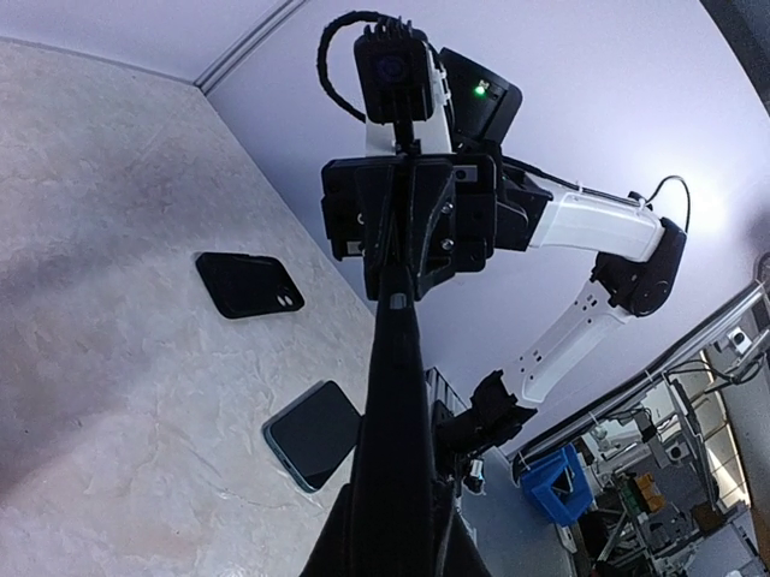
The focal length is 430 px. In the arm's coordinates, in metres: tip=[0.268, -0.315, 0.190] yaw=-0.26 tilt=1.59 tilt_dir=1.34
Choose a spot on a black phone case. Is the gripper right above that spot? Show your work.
Black phone case: pixel (247, 285)
Spot straight below the gripper: below the picture
Offset right in the picture ≈ -0.028 m
Offset up in the picture ≈ 0.345 m
Picture right, in the arm's axes = (cos(yaw), sin(yaw)) = (cos(-0.26), sin(-0.26)) = (0.966, -0.257)
Picture up, in the arm's axes = (-sin(yaw), cos(yaw)) = (0.257, 0.966)
Move = offset right · picture right + offset up · picture up = -0.028 · (0.966, -0.257) + 0.345 · (0.257, 0.966) = (0.062, 0.340) m
Target = tip + move = (0.268, -0.315) + (0.062, 0.340) = (0.330, 0.025) m
Distance to move = √(0.062² + 0.340²) = 0.346 m
Lined up (within 0.02 m)? 0.346 ≥ 0.02, so no
